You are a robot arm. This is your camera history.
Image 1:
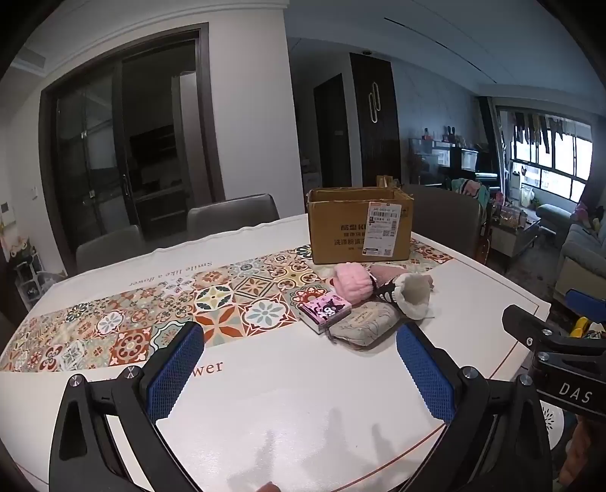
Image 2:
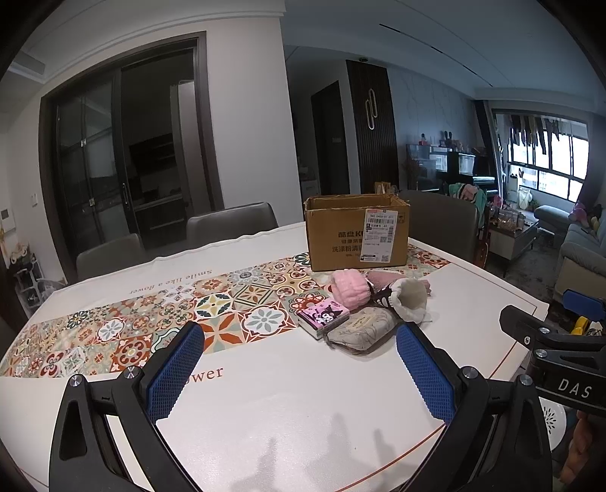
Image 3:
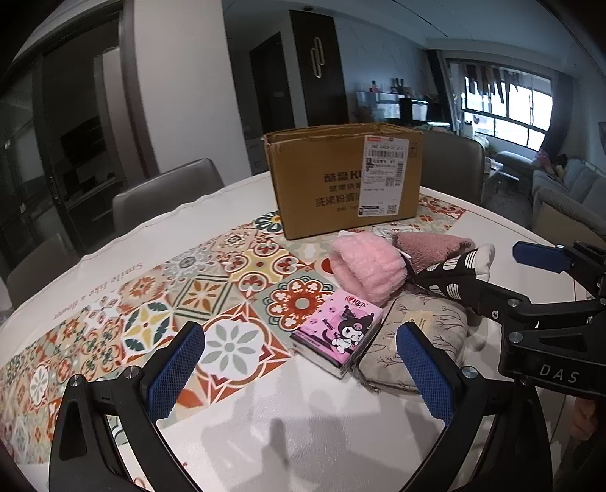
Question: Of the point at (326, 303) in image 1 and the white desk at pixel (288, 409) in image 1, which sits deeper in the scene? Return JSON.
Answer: {"estimate": "point at (326, 303) in image 1"}

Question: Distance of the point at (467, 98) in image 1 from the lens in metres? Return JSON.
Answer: {"estimate_m": 2.76}

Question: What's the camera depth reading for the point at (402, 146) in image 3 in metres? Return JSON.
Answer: {"estimate_m": 0.29}

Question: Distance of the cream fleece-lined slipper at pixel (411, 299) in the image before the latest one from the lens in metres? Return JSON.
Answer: {"estimate_m": 0.34}

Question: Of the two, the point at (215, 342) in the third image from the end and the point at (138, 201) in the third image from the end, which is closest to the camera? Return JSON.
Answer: {"estimate": "point at (215, 342) in the third image from the end"}

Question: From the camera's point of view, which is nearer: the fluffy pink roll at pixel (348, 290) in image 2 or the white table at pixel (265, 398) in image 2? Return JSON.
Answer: {"estimate": "white table"}

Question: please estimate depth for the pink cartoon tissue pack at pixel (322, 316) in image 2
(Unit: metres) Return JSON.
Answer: {"estimate_m": 0.36}

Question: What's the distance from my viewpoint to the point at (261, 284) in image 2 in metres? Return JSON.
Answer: {"estimate_m": 0.53}

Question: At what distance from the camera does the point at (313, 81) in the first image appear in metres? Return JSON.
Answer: {"estimate_m": 2.99}

